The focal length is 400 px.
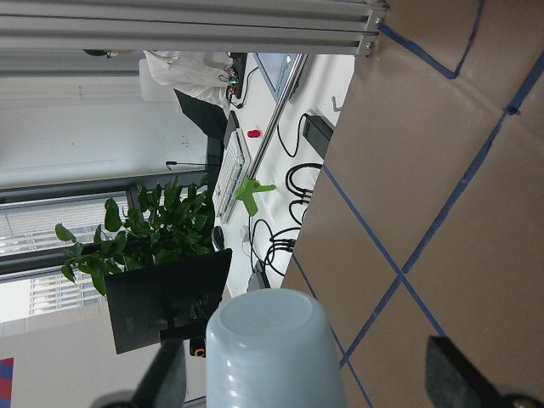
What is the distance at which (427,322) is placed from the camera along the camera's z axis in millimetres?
496

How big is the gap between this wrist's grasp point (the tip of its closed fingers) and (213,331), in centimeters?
4.1

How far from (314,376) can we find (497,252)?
12.12 inches

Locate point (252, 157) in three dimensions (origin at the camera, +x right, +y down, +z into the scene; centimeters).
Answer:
(-6.3, -13.9, 118.5)

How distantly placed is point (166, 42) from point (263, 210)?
787 mm

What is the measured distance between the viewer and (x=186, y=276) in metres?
1.04

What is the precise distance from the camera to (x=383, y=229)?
1.808 ft

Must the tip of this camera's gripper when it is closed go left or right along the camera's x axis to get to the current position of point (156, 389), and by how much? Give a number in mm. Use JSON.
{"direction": "left", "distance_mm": 45}

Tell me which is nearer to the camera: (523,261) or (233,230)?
(523,261)

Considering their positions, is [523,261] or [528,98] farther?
[523,261]

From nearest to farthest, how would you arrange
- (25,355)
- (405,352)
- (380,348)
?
(405,352) < (380,348) < (25,355)

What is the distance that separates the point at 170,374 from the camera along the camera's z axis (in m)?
0.12

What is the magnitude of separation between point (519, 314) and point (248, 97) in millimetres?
935

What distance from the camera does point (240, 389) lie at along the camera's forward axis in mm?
162

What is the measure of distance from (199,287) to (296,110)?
1.823 feet

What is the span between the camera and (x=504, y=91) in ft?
1.20

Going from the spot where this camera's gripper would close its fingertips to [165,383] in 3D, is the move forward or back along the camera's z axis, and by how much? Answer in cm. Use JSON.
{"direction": "back", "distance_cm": 4.0}

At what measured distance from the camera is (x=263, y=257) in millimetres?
1211

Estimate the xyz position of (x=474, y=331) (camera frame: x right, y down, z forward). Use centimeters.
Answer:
(22.0, 13.9, 43.1)

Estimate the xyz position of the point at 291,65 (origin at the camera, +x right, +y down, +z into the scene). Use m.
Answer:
(0.038, -0.288, 0.820)

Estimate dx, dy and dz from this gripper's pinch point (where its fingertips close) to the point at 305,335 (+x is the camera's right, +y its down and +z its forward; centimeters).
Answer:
(0.2, -0.1, 0.9)

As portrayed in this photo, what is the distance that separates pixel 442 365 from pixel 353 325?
0.56 metres

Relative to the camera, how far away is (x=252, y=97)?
3.721ft

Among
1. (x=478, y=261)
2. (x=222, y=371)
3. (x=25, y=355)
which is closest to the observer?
(x=222, y=371)

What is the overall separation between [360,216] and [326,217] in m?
0.10

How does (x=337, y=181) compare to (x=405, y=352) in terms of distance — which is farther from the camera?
(x=337, y=181)

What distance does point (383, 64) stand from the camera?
505mm
